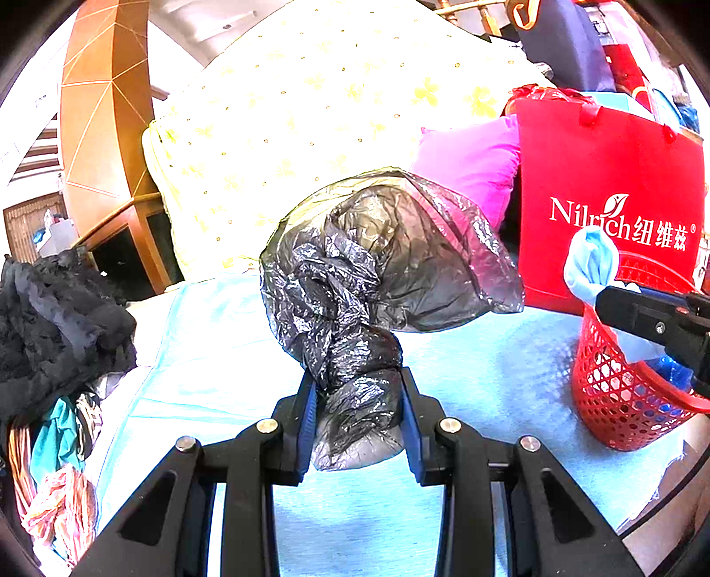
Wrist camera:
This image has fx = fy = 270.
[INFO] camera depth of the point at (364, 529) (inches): 7.7
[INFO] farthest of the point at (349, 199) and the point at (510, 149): point at (510, 149)
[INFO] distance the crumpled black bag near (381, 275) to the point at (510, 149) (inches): 21.3
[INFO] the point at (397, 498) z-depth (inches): 8.6
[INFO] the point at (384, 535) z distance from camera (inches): 7.3
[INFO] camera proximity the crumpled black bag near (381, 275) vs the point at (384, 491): crumpled black bag near (381, 275)
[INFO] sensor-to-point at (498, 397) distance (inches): 11.4
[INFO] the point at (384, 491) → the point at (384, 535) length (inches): 2.0
